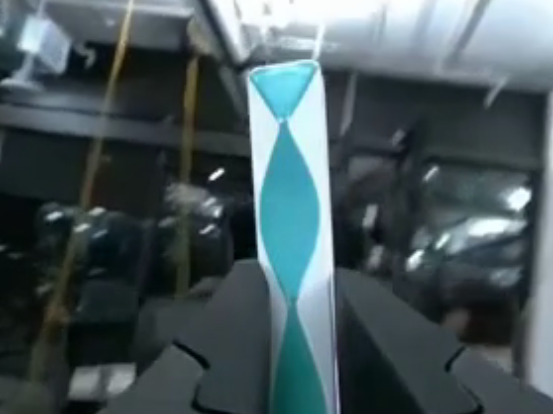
Q: Give me the range from the camera to the spot at (318, 389).
A: 0.08 meters
Q: Which has the lower depth value, the spot at (534, 12) or the spot at (213, 155)?
A: the spot at (534, 12)
Q: From where this photo was taken, how far away is the teal-and-white patterned handle @ (290, 278)?
A: 0.09 meters
Q: Can you tell how far the spot at (468, 159) is from the camera?
A: 5.03 meters
Q: Given the spot at (550, 22) and the spot at (74, 96), return the one farther from the camera.
A: the spot at (74, 96)
Q: how about the spot at (94, 313), is it farther than 2 meters from the camera
Return a boolean.
A: true
Q: how far is it the spot at (318, 389) to the spot at (74, 96)
A: 5.25 meters
